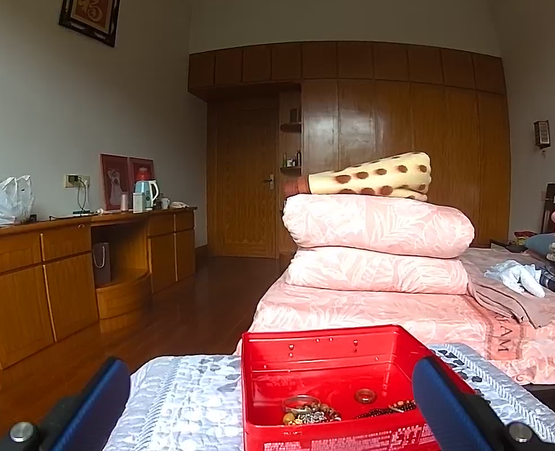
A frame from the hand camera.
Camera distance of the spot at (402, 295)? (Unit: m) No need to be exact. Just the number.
1.07

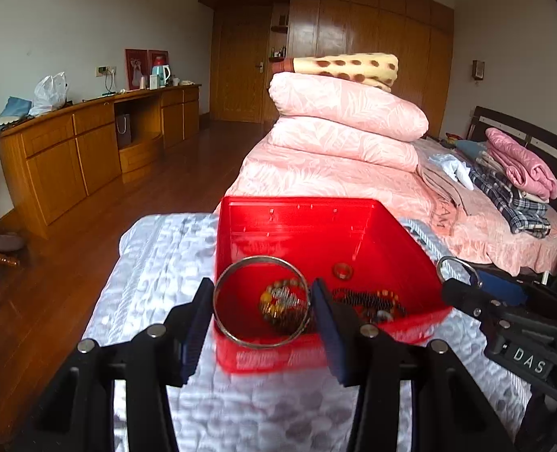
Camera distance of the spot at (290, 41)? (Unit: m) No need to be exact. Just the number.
2.62

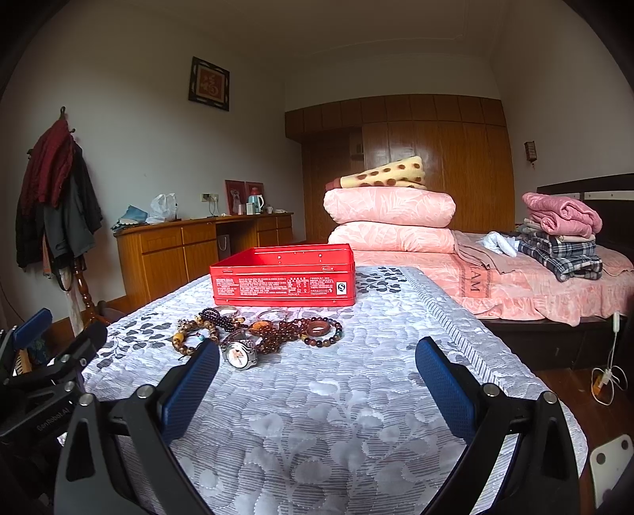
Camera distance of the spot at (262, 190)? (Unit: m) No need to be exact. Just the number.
3.37

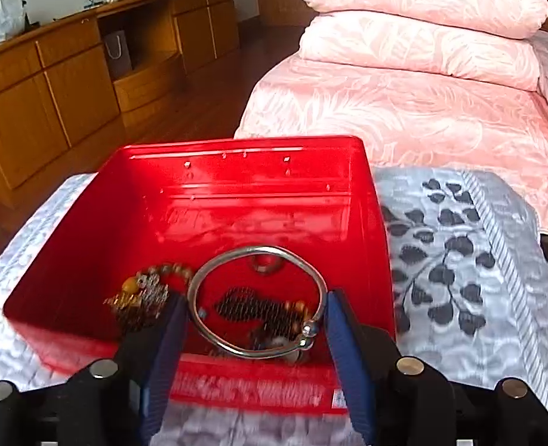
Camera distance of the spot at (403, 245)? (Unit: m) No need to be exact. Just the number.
0.31

